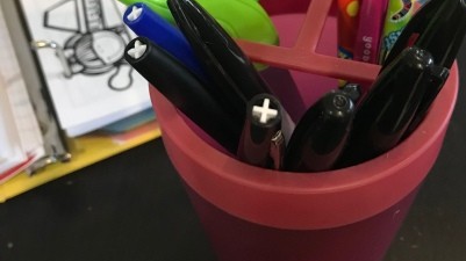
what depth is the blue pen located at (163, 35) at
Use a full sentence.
The depth of the blue pen located at (163, 35) is 10.7 inches.

